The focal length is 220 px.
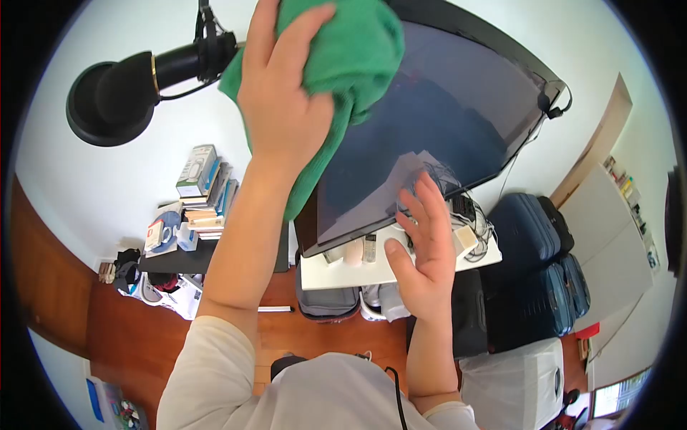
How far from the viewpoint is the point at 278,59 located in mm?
106

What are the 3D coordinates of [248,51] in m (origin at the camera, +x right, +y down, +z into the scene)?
(-0.074, -0.126, 0.114)

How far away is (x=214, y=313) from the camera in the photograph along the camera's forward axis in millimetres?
235

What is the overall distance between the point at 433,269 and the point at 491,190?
1.111 m

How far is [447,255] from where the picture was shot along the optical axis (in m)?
0.202

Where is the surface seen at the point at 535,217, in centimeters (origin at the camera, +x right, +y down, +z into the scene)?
(113.7, -2.8, 97.2)

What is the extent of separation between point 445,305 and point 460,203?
821 mm

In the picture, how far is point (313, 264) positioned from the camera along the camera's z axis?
28.68 inches

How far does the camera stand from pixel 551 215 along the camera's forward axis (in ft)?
3.805

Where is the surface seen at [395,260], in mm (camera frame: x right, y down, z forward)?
(48, 38, 213)

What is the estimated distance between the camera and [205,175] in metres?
0.659

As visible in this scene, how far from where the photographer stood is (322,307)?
3.245 feet

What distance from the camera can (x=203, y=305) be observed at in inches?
9.51

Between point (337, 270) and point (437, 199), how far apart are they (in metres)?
0.558

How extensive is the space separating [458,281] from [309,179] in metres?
0.923

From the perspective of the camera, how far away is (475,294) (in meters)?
0.876
